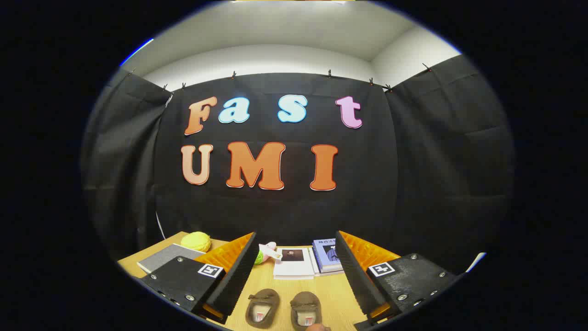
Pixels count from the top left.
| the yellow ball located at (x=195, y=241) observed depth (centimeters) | 53.9 |
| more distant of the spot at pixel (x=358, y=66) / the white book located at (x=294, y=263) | spot at pixel (x=358, y=66) |
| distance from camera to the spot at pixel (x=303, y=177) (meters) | 0.885 |
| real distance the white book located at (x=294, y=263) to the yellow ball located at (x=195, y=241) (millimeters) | 493 |
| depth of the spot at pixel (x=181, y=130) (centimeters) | 87.8 |
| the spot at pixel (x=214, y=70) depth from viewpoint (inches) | 37.6 |
